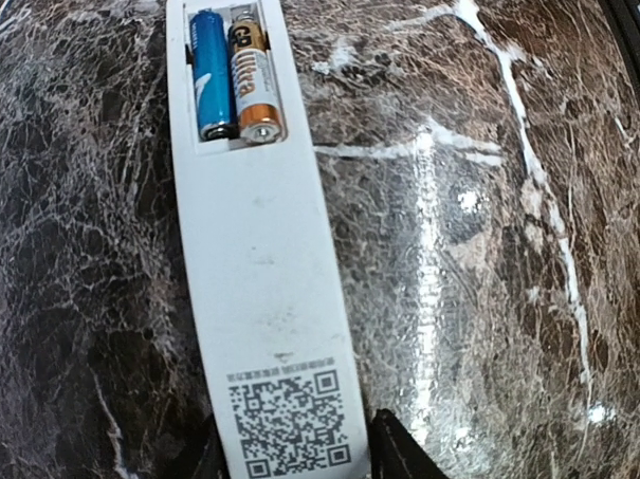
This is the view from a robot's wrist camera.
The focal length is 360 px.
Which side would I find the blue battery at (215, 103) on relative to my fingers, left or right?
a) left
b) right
a
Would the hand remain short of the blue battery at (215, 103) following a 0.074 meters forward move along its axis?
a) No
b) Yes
a
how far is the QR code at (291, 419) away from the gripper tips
20 millimeters
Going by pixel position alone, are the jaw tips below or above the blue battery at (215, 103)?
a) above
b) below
b
